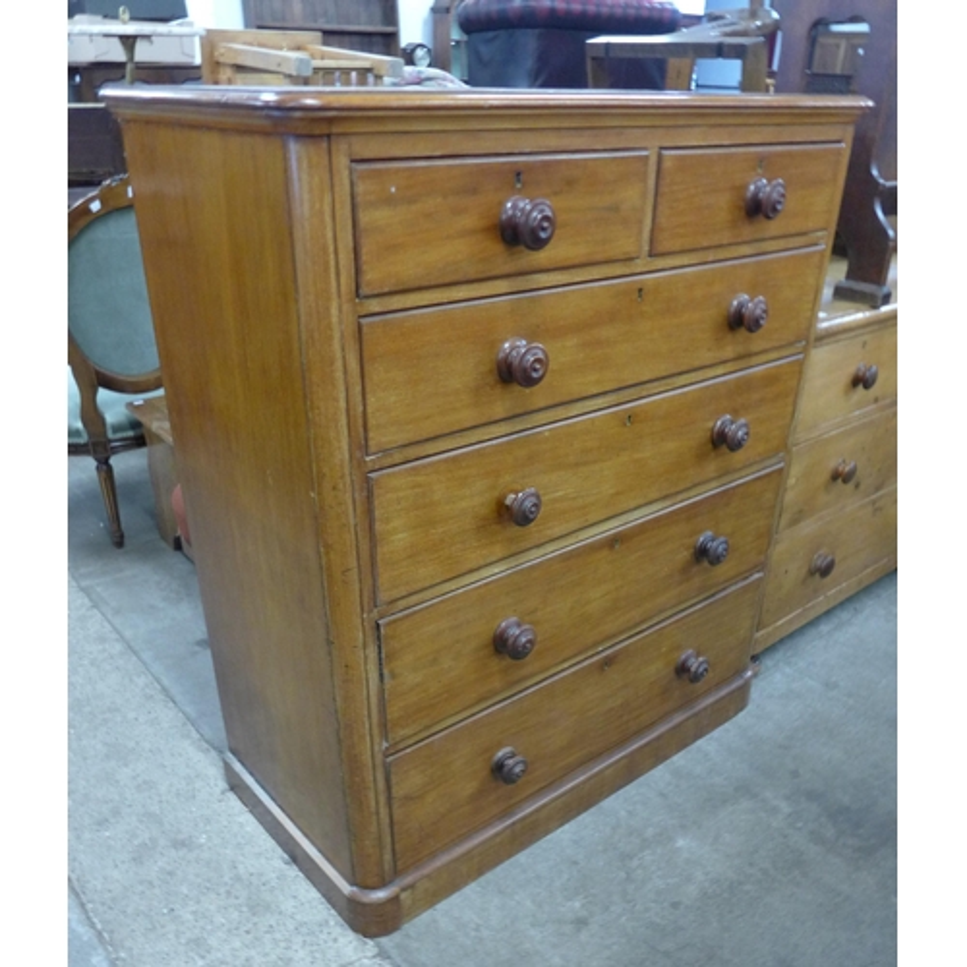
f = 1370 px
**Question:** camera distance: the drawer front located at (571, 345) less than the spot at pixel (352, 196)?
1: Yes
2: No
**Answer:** 2

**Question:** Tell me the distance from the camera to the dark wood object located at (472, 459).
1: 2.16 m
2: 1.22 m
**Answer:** 1

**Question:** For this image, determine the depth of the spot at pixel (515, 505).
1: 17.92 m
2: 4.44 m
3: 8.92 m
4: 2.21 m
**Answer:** 4

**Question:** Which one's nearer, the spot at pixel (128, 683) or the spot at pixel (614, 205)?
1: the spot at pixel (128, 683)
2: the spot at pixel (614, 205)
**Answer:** 2

